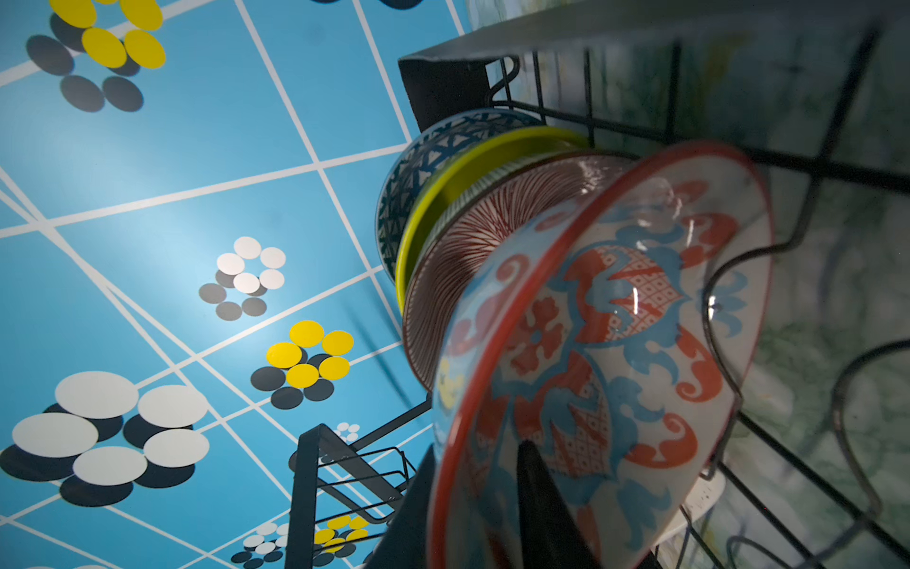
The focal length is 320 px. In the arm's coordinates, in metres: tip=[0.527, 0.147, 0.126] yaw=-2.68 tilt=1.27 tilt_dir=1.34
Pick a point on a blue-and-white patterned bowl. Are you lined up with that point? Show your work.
Blue-and-white patterned bowl: at (415, 162)
Where the gripper would land, going straight down: (737, 312)
Offset right in the picture: about -0.106 m
Offset up in the picture: about -0.012 m (measured parallel to the ground, though from here the point appears above the landing spot)
Picture right, in the arm's axes = (cos(yaw), sin(yaw)) = (cos(-2.68), sin(-2.68)) = (-0.895, -0.445)
Picture up, in the arm's axes = (-sin(yaw), cos(yaw)) = (0.445, -0.895)
Move = offset right * picture right + offset up * picture up = -0.106 * (-0.895, -0.445) + (-0.012) * (0.445, -0.895) = (0.090, 0.058) m
Target = tip + move = (0.527, 0.147) + (0.090, 0.058) = (0.617, 0.205) m
Length of the move = sqrt(0.090^2 + 0.058^2) = 0.107 m
Lined up (within 0.02 m)? 0.107 >= 0.02, so no
